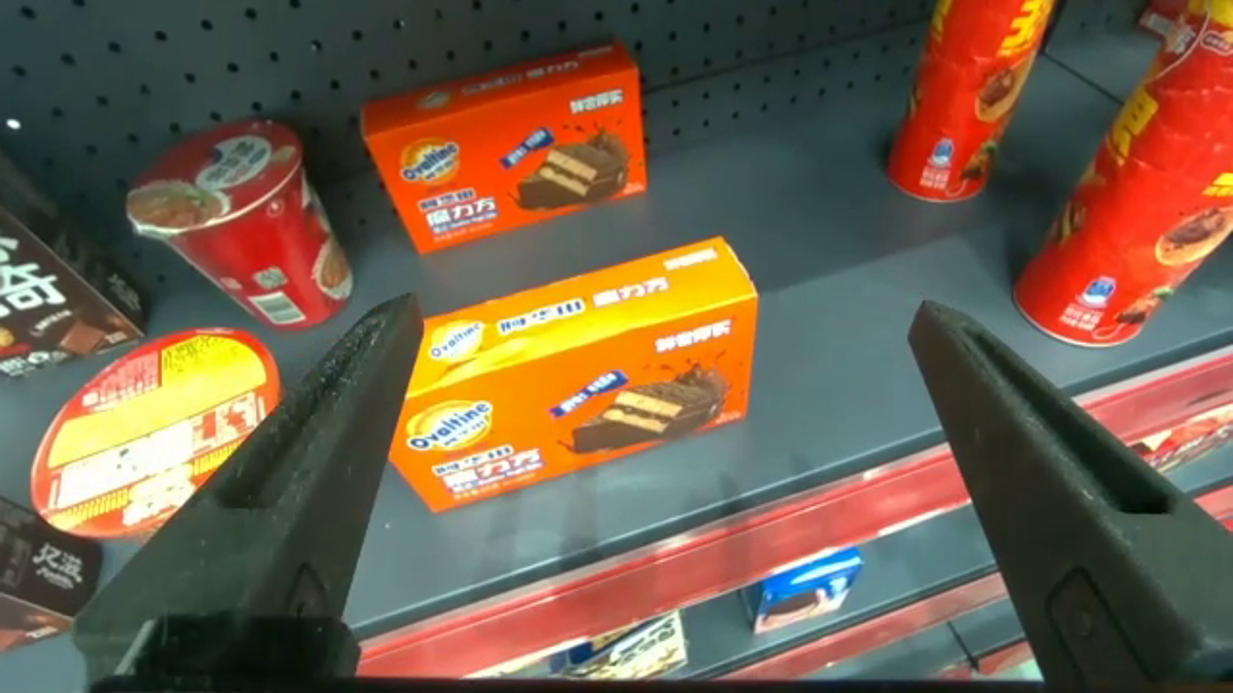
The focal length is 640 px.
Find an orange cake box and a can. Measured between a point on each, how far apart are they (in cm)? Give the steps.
Orange cake box: pixel (592, 366), depth ≈ 27.3 cm
Can: pixel (224, 203), depth ≈ 33.5 cm
Gap in the image plane ≈ 21.6 cm
Depth gap = 33.5 - 27.3 = 6.2 cm
Distance = sqrt(gap in the image plane^2 + depth gap^2) = sqrt(21.6^2 + 6.2^2) = 22.5 cm
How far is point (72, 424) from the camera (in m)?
0.254
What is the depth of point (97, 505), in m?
0.230
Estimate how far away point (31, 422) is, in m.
0.389
